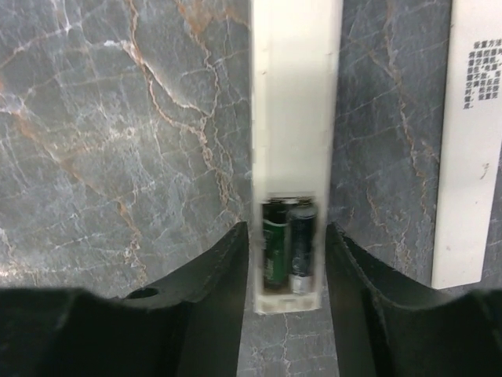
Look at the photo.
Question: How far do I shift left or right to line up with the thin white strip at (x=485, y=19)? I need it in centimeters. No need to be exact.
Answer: 8 to the right

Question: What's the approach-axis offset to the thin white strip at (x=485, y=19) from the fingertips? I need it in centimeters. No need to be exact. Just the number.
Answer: 5

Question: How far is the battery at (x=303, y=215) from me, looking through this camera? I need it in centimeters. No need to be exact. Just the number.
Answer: 14

